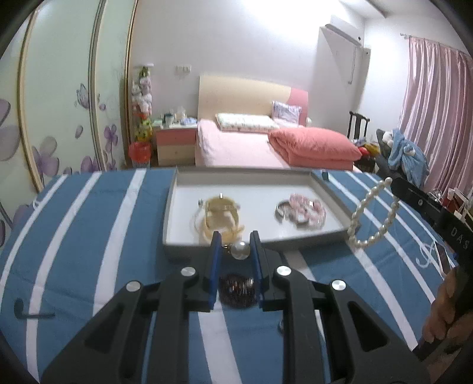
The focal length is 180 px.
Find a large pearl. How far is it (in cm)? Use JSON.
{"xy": [240, 250], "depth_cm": 11.6}
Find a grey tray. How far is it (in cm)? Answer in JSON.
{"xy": [177, 189], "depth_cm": 35.4}
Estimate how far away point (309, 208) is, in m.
0.350
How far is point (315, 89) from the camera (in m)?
2.167
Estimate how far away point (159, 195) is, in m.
0.333
